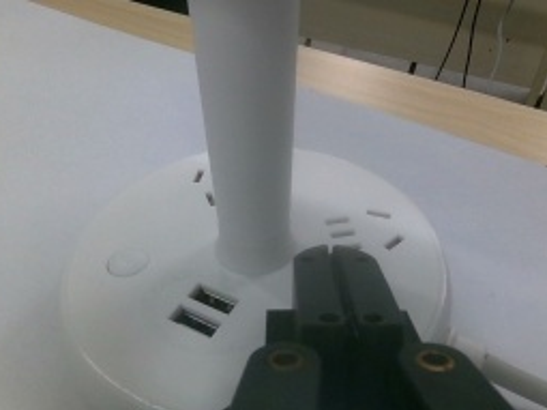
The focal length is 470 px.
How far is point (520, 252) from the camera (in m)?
0.183
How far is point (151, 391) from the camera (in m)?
0.108
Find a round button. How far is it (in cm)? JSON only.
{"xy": [127, 262], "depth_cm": 13.6}
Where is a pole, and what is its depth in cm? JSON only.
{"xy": [249, 129], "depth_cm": 10.3}
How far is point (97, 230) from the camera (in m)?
0.146
